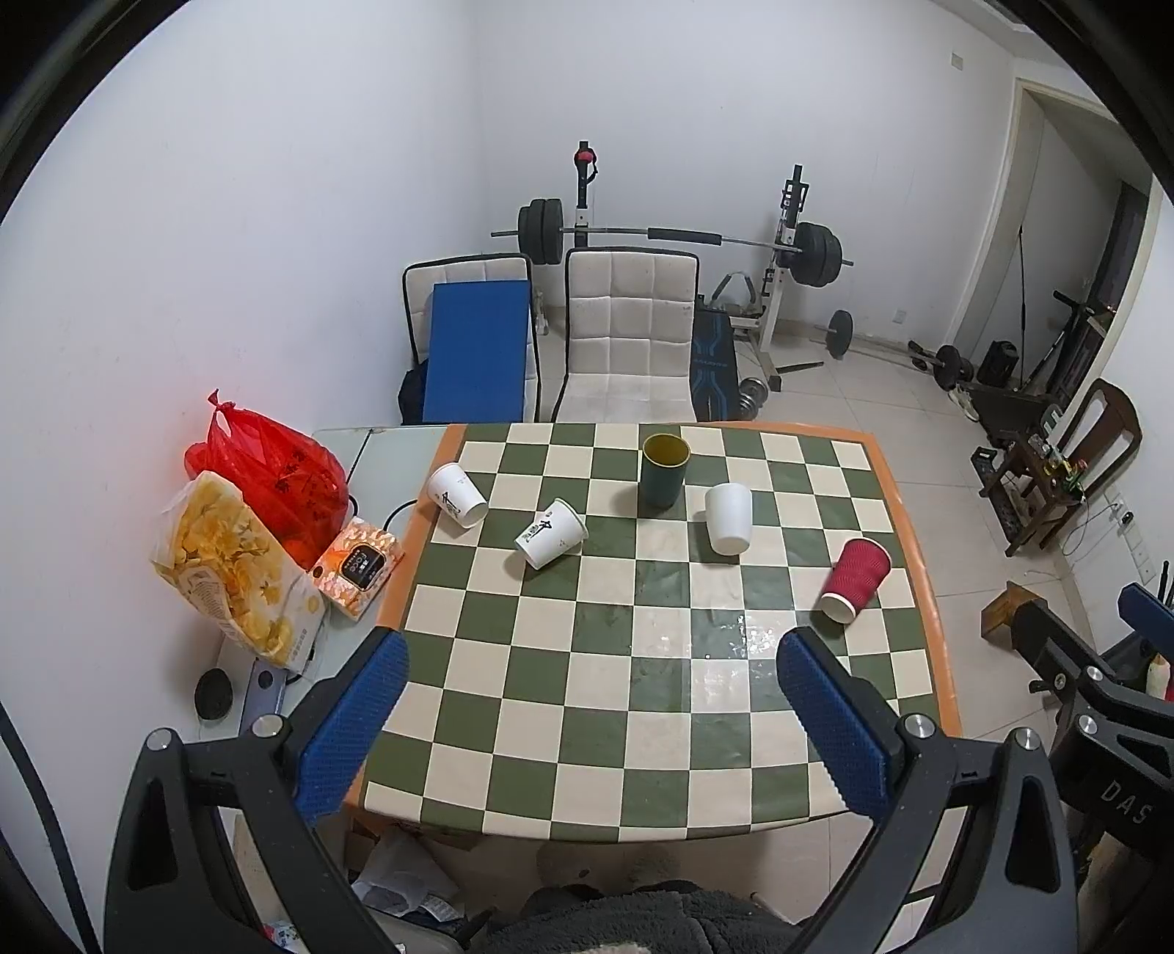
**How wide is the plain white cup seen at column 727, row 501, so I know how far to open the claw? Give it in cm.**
6.6 centimeters wide.

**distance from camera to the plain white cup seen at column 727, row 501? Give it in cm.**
The camera is 63.4 centimeters from the plain white cup seen at column 727, row 501.

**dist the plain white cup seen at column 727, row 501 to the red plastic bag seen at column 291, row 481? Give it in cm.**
Straight line: 65.6 centimeters.

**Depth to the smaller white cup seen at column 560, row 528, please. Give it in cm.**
Estimated at 61.6 centimeters.

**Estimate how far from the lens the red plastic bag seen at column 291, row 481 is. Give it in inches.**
Somewhere near 22.8 inches.

